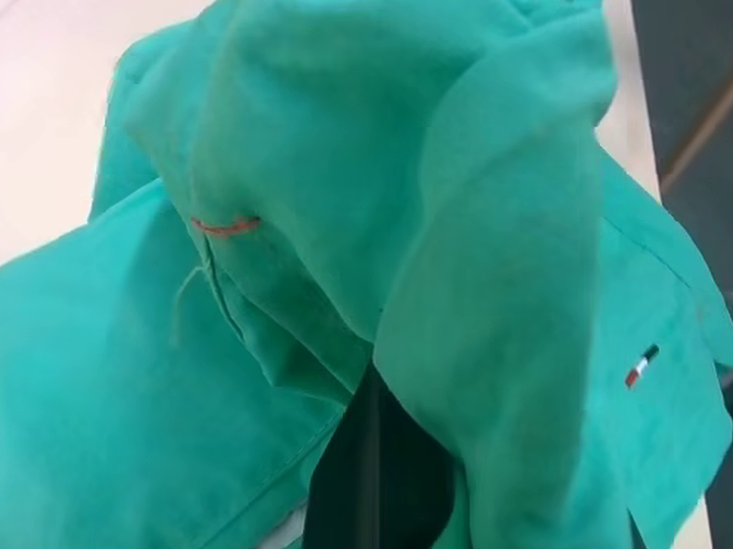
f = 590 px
depth from camera for point (x=246, y=123)
0.075 m.
Distance between point (x=460, y=76) and point (x=463, y=440) please
0.039 m.
Which of the two, point (x=460, y=76) or point (x=244, y=242), is further from the camera?
Point (x=244, y=242).
